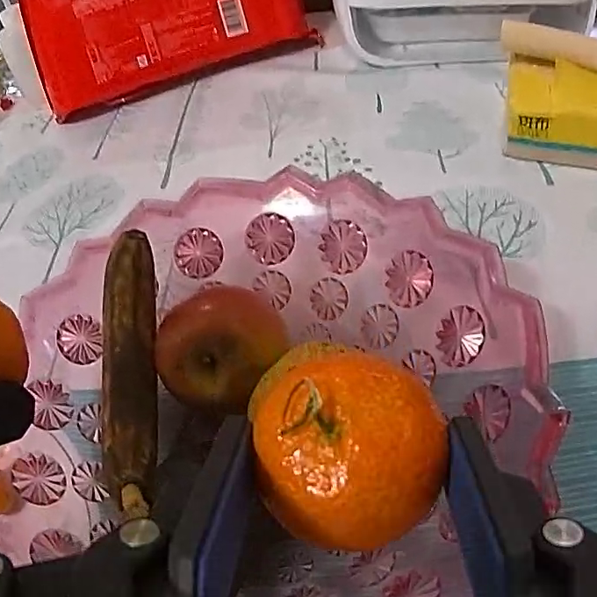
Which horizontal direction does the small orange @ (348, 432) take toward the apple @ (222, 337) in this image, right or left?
left

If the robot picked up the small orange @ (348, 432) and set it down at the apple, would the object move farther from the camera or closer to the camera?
farther

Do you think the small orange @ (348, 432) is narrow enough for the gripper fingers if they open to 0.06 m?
yes

